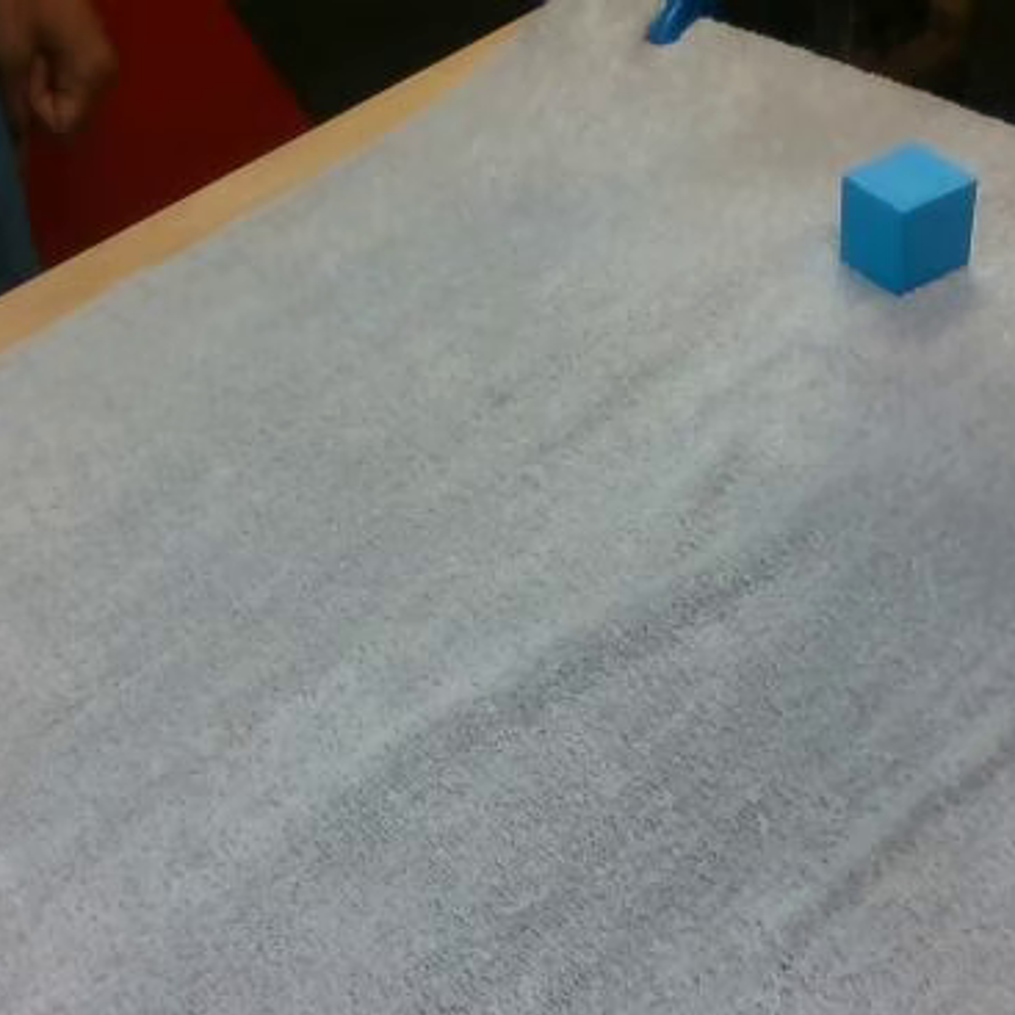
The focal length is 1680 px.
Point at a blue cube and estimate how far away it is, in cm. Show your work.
Position in the image: (911, 200)
Endpoints: (908, 145), (908, 289)
Span in pixels = 289 − 145 = 144 px
Actual span ≈ 6.0 cm
Depth = focal length × actual span ÷ span in pixels = 1680 × 6.0 ÷ 144 = 70.0 cm
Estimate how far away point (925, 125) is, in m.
0.797
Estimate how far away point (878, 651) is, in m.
0.567
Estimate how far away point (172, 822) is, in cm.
53.8
